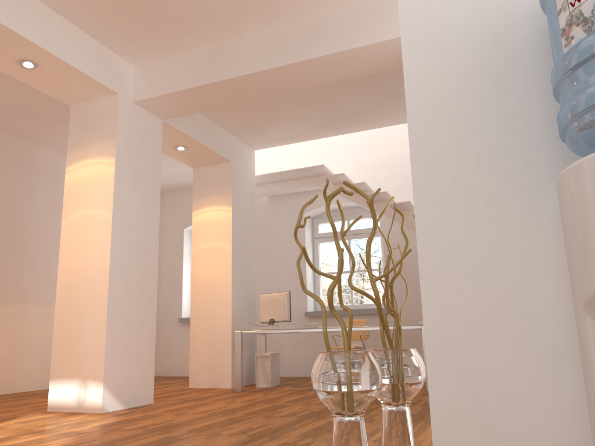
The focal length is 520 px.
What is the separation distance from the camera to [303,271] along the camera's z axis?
8.45 m

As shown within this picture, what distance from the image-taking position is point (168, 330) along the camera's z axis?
9.24m

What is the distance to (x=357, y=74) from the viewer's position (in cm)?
483

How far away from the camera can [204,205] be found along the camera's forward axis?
7139mm

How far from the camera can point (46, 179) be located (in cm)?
744

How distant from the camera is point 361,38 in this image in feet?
14.4

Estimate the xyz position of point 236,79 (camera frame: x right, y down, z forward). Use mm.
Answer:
(-581, -1356, 4880)

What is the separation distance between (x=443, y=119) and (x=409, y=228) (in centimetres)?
611

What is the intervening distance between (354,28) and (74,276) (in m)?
3.41

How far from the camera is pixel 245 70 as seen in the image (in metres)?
4.80

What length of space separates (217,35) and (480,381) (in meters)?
4.35

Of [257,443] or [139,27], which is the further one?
[139,27]

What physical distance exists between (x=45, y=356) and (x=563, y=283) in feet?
24.1

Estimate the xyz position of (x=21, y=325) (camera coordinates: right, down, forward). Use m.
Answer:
(-3.64, 1.35, 6.80)

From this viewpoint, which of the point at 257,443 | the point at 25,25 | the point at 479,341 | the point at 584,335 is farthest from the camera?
the point at 25,25

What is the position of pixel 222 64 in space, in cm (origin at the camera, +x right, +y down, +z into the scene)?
(-71, -151, 491)

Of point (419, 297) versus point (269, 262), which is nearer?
point (419, 297)

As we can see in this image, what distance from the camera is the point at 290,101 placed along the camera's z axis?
20.5 feet

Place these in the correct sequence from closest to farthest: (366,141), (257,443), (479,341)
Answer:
(479,341) < (257,443) < (366,141)

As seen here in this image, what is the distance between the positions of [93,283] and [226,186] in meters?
2.70

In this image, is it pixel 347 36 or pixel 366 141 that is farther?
pixel 366 141

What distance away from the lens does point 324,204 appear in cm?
854

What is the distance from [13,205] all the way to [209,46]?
378 cm
